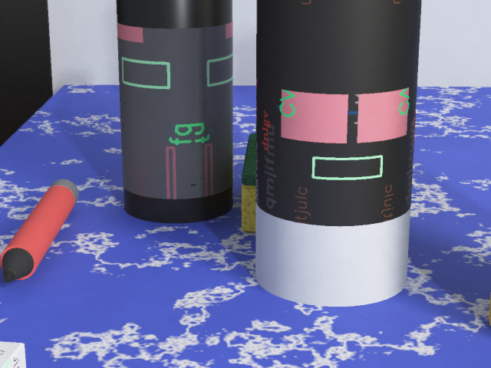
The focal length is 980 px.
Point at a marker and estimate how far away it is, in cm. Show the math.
Position in the image: (38, 231)
Endpoints: (24, 222), (52, 241)
Apparent span = sqrt((52 - 24)^2 + (241 - 222)^2) = 34 px
Physical span ≈ 1.8 cm
Distance = focal length * physical span / apparent span = 980 * 1.8 / 34 = 51.9 cm
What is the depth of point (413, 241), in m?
0.544
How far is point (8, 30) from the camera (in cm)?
342.0
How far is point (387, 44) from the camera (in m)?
0.428
